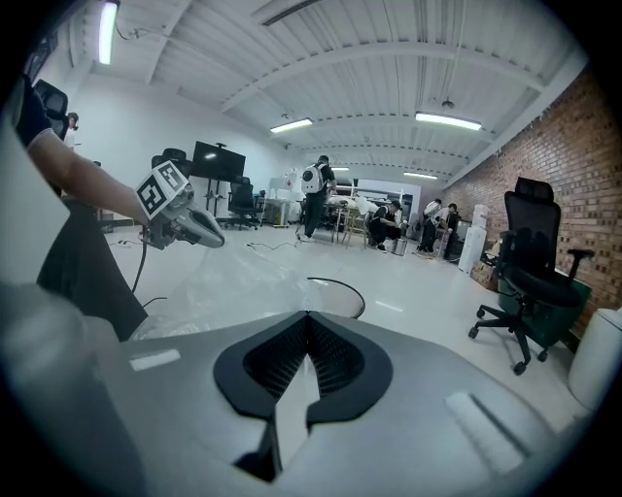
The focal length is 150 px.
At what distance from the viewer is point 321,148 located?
186.90 inches

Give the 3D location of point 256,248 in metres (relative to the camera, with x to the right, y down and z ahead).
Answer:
(-0.677, 0.062, 1.736)

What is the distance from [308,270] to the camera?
4.261 ft

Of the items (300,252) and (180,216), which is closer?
(180,216)

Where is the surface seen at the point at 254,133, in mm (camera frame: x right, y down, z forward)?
(-1651, -3177, 3510)

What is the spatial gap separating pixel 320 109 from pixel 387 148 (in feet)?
7.806

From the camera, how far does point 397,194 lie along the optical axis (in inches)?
189.86

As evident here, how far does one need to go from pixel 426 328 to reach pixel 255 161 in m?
4.872

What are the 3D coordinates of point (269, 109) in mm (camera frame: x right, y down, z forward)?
(-998, -3225, 2727)

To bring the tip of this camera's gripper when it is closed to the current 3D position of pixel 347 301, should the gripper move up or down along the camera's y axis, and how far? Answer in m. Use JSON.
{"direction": "down", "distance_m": 0.142}

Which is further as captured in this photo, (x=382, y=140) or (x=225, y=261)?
(x=382, y=140)

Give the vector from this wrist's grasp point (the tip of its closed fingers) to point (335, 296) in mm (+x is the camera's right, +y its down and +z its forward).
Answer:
(94, 137, 391)

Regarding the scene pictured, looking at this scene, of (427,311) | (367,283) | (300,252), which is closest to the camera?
(427,311)

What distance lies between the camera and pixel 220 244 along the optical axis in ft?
0.905

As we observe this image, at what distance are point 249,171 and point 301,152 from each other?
101.39 inches

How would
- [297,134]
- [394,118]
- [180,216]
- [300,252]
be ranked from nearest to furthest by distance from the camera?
[180,216]
[300,252]
[394,118]
[297,134]

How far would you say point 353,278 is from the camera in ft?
4.113

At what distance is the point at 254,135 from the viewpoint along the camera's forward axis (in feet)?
11.601

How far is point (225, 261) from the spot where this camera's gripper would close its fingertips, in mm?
240

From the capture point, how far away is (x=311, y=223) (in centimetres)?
259.2

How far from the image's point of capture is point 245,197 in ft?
10.276

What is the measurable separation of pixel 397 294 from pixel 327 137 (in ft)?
15.465

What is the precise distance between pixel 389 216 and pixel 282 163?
3.935 m

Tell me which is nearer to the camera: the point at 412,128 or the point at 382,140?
the point at 412,128

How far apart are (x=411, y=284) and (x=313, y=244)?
1603 mm

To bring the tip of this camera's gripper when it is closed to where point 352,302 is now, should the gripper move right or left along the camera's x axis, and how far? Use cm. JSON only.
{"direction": "right", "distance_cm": 14.0}

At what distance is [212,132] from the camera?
2.564m
